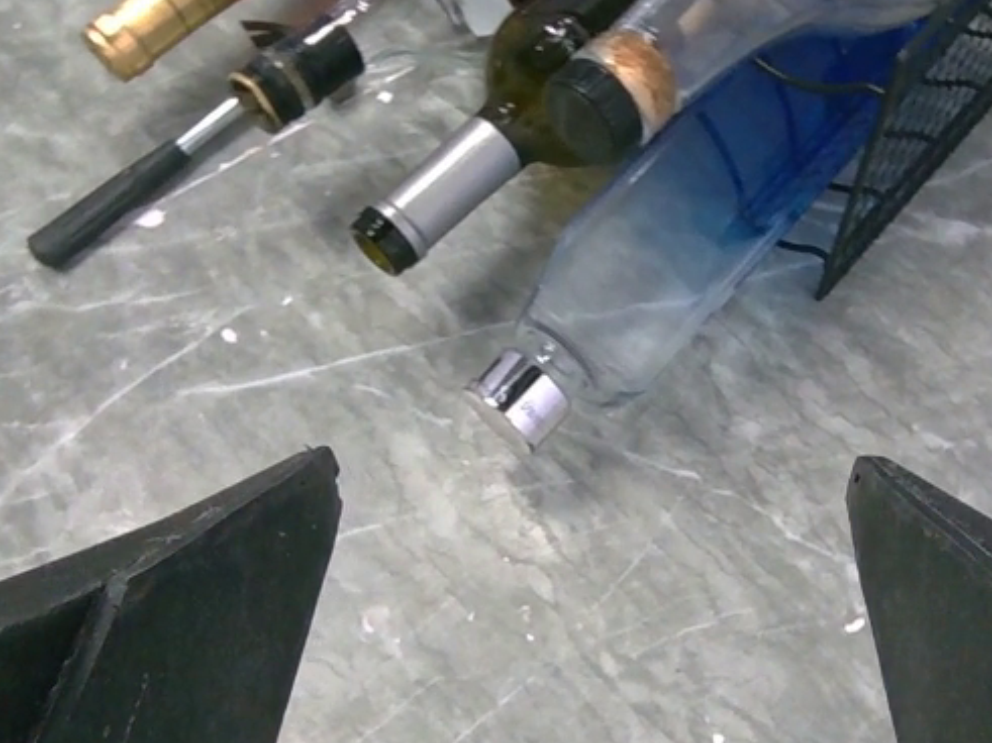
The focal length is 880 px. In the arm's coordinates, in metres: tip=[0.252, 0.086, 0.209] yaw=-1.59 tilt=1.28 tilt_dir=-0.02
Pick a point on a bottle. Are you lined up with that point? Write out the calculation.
Bottle: at (661, 245)
Spot straight below the gripper: (614, 629)
Gap right in the picture ≈ 0.019 m
Gap up in the picture ≈ 0.122 m
Picture right, in the arm's axes = (cos(yaw), sin(yaw)) = (cos(-1.59), sin(-1.59)) = (-0.019, -1.000)
Picture up, in the arm's axes = (-sin(yaw), cos(yaw)) = (1.000, -0.019)
Move = gap right × picture right + gap up × picture up = 0.019 × (-0.019, -1.000) + 0.122 × (1.000, -0.019) = (0.122, -0.021) m
Target = tip + move = (0.252, 0.086) + (0.122, -0.021) = (0.374, 0.065) m
Length of the move = √(0.122² + (-0.021)²) = 0.124 m
Lined up (within 0.02 m)? 0.124 ≥ 0.02, so no
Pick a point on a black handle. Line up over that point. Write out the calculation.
Black handle: at (122, 194)
Spot straight below the gripper: (614, 629)
Gap right in the picture ≈ -0.230 m
Gap up in the picture ≈ 0.195 m
Picture right, in the arm's axes = (cos(yaw), sin(yaw)) = (cos(-1.59), sin(-1.59)) = (-0.019, -1.000)
Picture up, in the arm's axes = (-sin(yaw), cos(yaw)) = (1.000, -0.019)
Move = gap right × picture right + gap up × picture up = -0.230 × (-0.019, -1.000) + 0.195 × (1.000, -0.019) = (0.199, 0.226) m
Target = tip + move = (0.252, 0.086) + (0.199, 0.226) = (0.451, 0.312) m
Length of the move = √(0.199² + 0.226²) = 0.301 m
Already lined up (within 0.02 m)? 0.301 ≥ 0.02, so no
